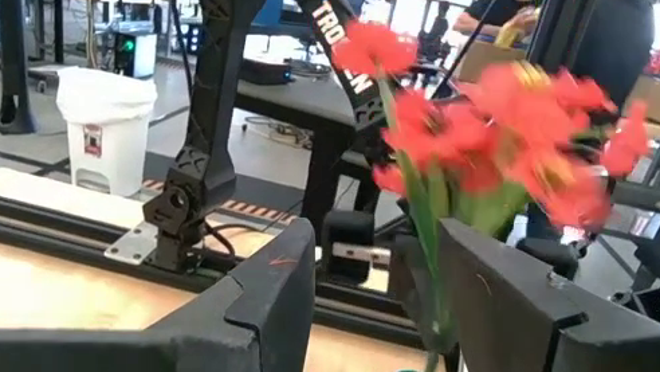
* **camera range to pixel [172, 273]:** 554 millimetres
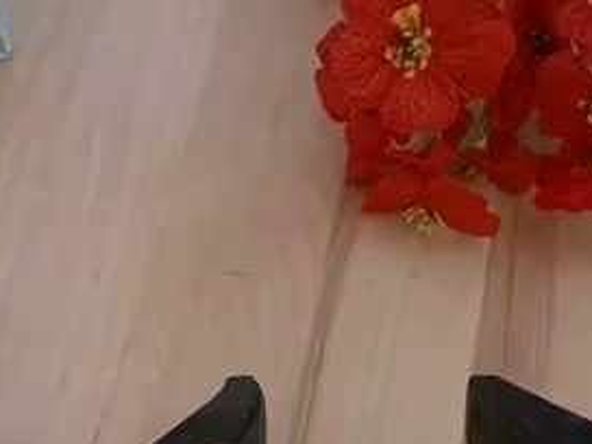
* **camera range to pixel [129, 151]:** 206 millimetres
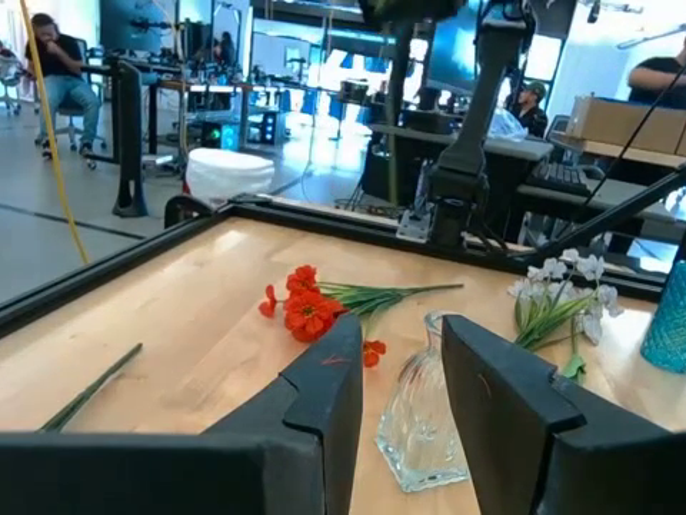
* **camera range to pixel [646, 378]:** 480 millimetres
